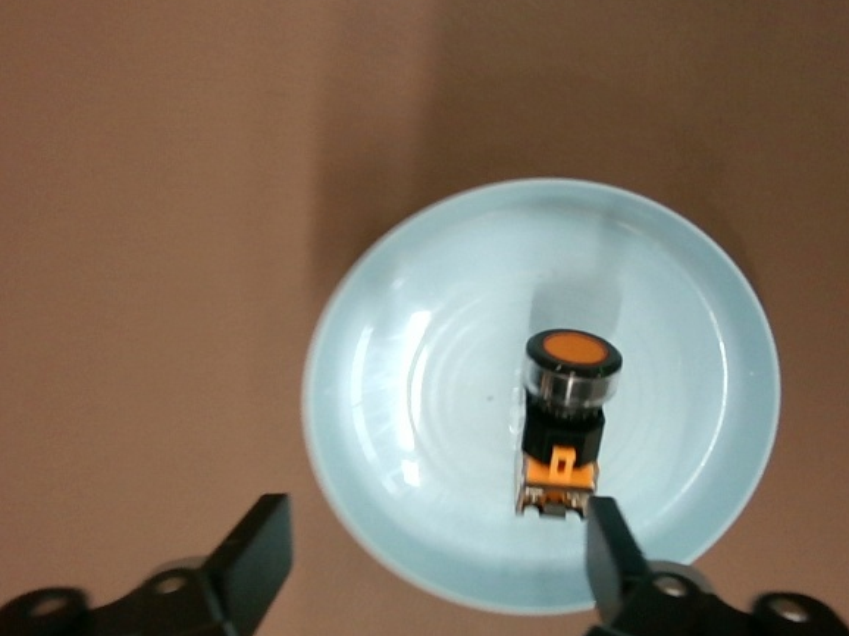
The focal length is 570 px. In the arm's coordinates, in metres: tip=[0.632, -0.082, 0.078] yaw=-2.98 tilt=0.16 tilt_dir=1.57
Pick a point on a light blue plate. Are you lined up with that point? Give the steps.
Light blue plate: pixel (441, 401)
Where the gripper would land: (454, 423)
Offset right in the image ≈ -0.005 m
Offset up in the image ≈ 0.010 m
Image right, in the arm's axes = (cos(yaw), sin(yaw)) = (cos(-2.98), sin(-2.98)) = (-0.987, -0.161)
Image up, in the arm's axes = (-sin(yaw), cos(yaw)) = (0.161, -0.987)
Move = offset right × image right + offset up × image up = -0.005 × (-0.987, -0.161) + 0.010 × (0.161, -0.987) = (0.007, -0.009) m
Goal = tip + move = (0.632, -0.082) + (0.007, -0.009) = (0.639, -0.091) m
Length of the move = √(0.007² + (-0.009)²) = 0.011 m
Lined up (within 0.02 m)? 0.011 < 0.02, so yes
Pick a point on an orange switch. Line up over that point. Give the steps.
Orange switch: pixel (566, 419)
Where the gripper would land: (454, 423)
Offset right in the image ≈ 0.041 m
Offset up in the image ≈ 0.018 m
Image right, in the arm's axes = (cos(yaw), sin(yaw)) = (cos(-2.98), sin(-2.98)) = (-0.987, -0.161)
Image up, in the arm's axes = (-sin(yaw), cos(yaw)) = (0.161, -0.987)
Move = offset right × image right + offset up × image up = 0.041 × (-0.987, -0.161) + 0.018 × (0.161, -0.987) = (-0.038, -0.024) m
Goal = tip + move = (0.632, -0.082) + (-0.038, -0.024) = (0.594, -0.106) m
Length of the move = √((-0.038)² + (-0.024)²) = 0.045 m
Lined up before moving (within 0.02 m)? 0.045 ≥ 0.02, so no
